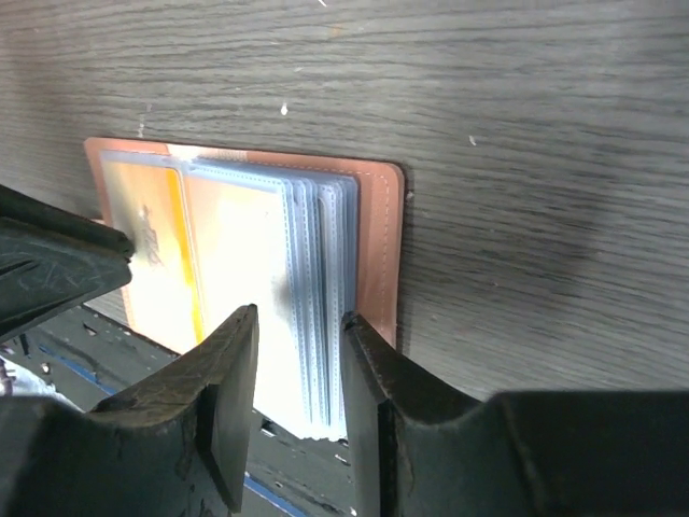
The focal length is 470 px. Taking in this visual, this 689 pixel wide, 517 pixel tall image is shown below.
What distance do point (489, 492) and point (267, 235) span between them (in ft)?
0.384

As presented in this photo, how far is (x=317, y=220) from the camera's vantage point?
136 mm

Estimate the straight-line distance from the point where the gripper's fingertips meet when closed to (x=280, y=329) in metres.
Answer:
0.013

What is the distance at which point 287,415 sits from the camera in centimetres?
17.3

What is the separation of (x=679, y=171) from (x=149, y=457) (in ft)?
0.367

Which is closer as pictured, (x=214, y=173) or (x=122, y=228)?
(x=214, y=173)

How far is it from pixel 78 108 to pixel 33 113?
0.149 ft

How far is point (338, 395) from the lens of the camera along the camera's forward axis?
0.529ft

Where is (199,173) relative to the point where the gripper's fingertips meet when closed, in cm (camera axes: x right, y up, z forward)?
(-3.7, 5.0, 1.5)

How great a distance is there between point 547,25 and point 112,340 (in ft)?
0.898

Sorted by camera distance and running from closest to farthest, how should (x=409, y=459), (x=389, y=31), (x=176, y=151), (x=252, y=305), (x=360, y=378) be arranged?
(x=409, y=459) < (x=360, y=378) < (x=389, y=31) < (x=252, y=305) < (x=176, y=151)

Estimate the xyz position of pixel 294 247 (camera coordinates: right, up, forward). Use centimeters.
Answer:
(-1.5, 0.3, 14.1)

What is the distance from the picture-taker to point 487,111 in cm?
11.6

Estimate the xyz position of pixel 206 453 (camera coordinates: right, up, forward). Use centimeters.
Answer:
(-2.1, -3.0, 6.9)

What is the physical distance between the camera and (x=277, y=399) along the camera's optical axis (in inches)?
6.79

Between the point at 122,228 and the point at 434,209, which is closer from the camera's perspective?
the point at 434,209

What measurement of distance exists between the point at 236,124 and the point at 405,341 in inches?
3.70

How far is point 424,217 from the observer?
13.5 cm

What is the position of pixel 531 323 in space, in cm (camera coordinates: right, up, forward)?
(5.0, -1.8, 13.0)

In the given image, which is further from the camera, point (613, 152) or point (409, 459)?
point (613, 152)

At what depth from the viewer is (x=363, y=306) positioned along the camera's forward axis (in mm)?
151

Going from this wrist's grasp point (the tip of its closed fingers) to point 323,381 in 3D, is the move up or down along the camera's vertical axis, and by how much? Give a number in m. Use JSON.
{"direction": "down", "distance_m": 0.022}

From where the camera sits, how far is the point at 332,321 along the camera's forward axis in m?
0.150

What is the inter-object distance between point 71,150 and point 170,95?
89mm

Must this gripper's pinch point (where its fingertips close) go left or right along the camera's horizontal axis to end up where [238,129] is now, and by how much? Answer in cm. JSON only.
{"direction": "left", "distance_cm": 2.2}

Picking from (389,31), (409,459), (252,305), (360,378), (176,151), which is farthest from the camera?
(176,151)

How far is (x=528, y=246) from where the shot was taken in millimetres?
123
